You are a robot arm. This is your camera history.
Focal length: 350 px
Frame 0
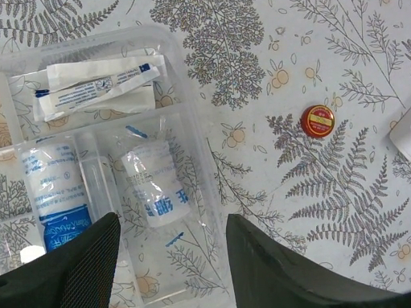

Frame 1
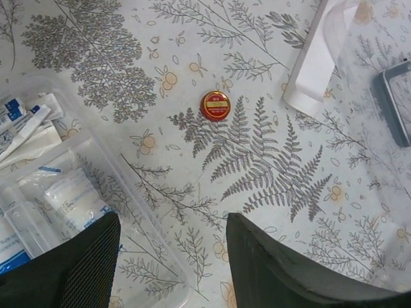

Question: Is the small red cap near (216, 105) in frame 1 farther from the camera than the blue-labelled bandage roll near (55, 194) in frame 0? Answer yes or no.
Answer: Yes

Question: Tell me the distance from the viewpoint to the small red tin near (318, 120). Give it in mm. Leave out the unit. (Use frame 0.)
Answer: 273

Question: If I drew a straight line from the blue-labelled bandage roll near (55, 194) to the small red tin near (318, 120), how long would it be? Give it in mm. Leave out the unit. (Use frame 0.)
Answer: 203

